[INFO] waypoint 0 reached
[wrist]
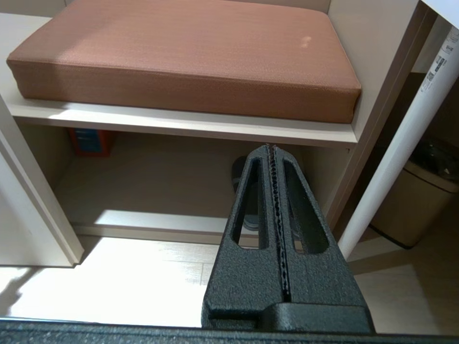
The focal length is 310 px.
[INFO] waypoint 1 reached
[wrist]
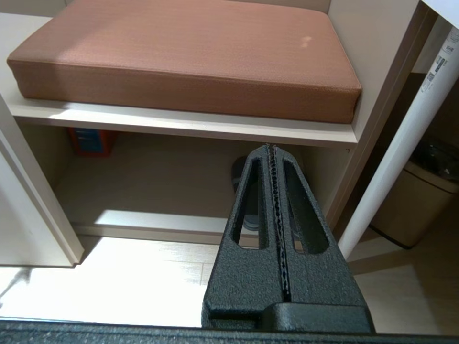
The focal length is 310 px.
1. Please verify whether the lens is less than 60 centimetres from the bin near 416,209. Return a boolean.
false
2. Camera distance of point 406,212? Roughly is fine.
about 82 centimetres
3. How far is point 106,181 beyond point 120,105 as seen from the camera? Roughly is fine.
about 32 centimetres
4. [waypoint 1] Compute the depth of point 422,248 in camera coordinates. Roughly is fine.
about 90 centimetres
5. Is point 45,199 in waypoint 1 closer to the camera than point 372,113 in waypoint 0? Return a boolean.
false
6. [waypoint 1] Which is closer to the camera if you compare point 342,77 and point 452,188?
point 342,77
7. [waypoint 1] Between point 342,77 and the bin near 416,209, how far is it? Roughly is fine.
about 45 centimetres
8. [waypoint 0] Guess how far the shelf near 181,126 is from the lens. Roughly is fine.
about 61 centimetres
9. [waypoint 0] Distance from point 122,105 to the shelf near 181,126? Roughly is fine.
about 14 centimetres
